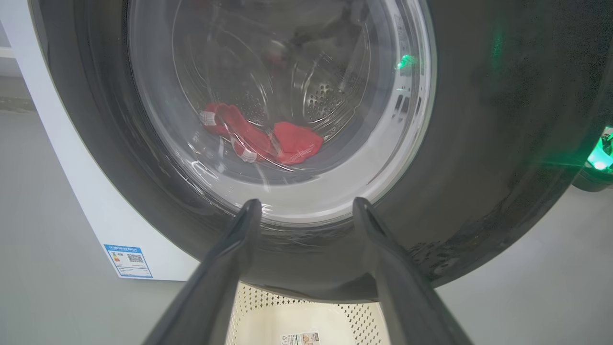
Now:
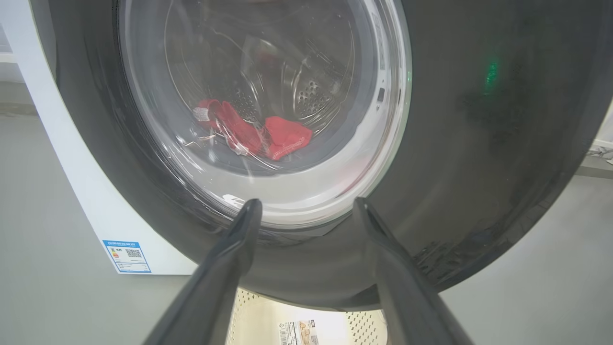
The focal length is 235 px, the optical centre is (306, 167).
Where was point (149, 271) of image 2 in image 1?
[151, 276]
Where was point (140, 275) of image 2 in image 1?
[141, 280]
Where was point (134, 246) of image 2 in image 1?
[135, 251]
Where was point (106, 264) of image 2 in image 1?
[108, 267]
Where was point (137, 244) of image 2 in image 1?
[138, 249]
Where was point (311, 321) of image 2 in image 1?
[315, 334]
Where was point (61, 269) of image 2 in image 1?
[63, 270]
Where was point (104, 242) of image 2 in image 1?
[105, 246]
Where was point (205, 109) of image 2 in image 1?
[212, 113]
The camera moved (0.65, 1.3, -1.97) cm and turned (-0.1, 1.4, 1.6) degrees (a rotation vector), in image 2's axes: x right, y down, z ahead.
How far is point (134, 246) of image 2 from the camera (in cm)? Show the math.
Same point in image 1: (135, 251)
Lens distortion: small
Corrected for the turn = (135, 251) rotated by (0.1, -1.4, -1.6) degrees = (129, 257)
Shift in y = 257 - 246 = 11 px
Pixels from centre = 257 - 167 = 90 px
Depth = (focal length · move down - pixels from centre · move ahead) / shift = (235 · 1.3 - 90 · (-1.97)) / 11 = (305.5 - (-177.3)) / 11 = 482.8 / 11 = 43.9 cm
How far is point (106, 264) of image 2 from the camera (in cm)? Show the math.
Same point in image 1: (108, 267)
Lens distortion: too large to triangulate
Depth by eye ≈ 52.1 cm
